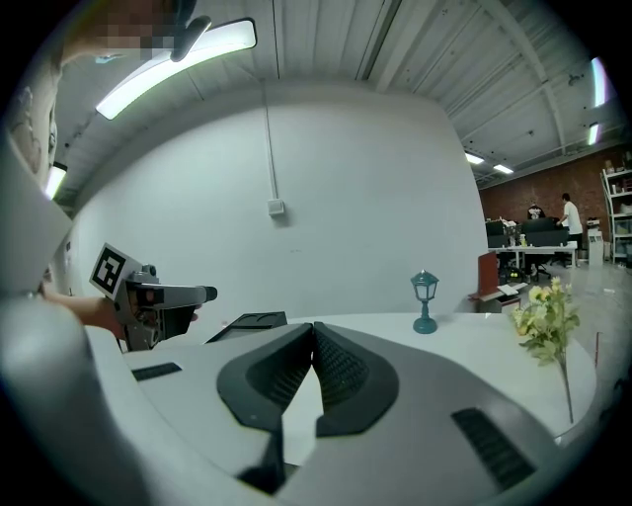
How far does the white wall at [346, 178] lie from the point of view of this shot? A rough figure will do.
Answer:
around 88 cm
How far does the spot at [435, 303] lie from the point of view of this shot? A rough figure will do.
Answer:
around 95 cm
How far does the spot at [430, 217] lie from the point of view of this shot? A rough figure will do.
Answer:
around 94 cm
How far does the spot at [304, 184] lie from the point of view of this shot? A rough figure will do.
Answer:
around 86 cm
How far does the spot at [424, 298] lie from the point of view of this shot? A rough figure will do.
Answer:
around 37 cm
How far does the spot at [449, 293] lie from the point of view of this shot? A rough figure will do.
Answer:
around 97 cm
